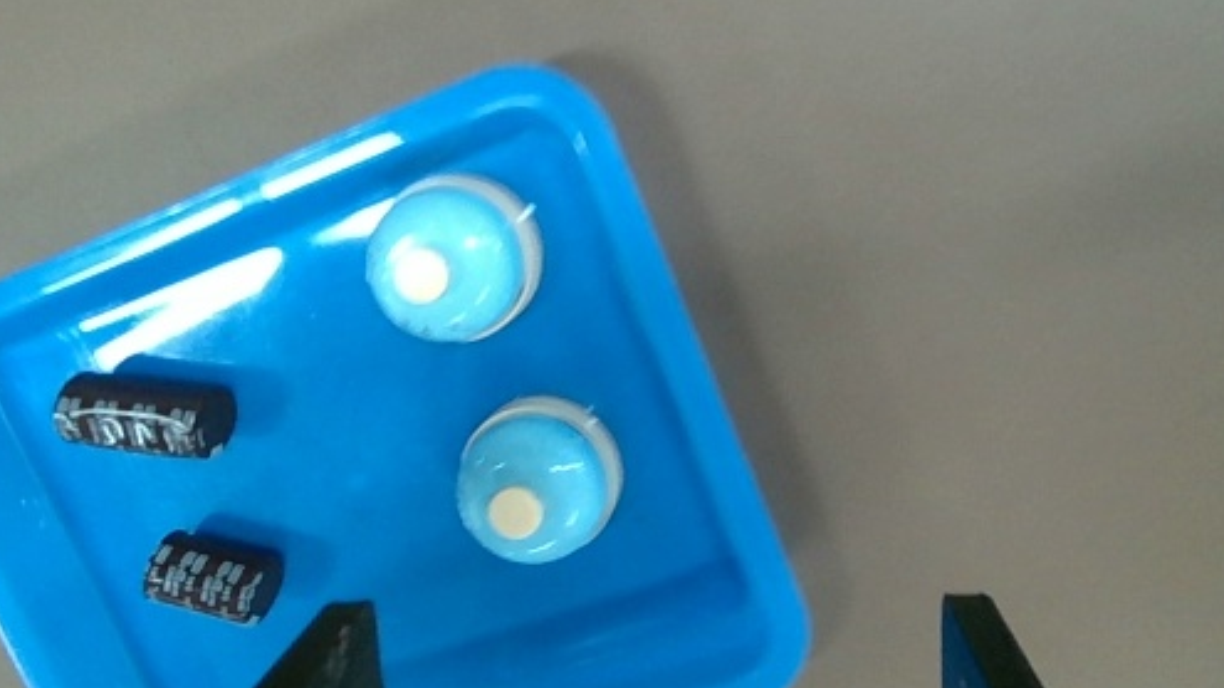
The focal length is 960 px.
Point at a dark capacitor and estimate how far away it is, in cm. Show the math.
Position in the image: (154, 417)
Edges: (140, 450), (147, 379)
Size in the image = √((147 − 140)² + (450 − 379)²) = 71 px
True size ≈ 2.9 cm
Distance from the camera = focal length × true size / size in the image = 960 × 2.9 / 71 = 39.2 cm
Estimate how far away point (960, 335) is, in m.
0.368
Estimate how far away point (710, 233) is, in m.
0.371
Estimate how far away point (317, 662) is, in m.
0.128
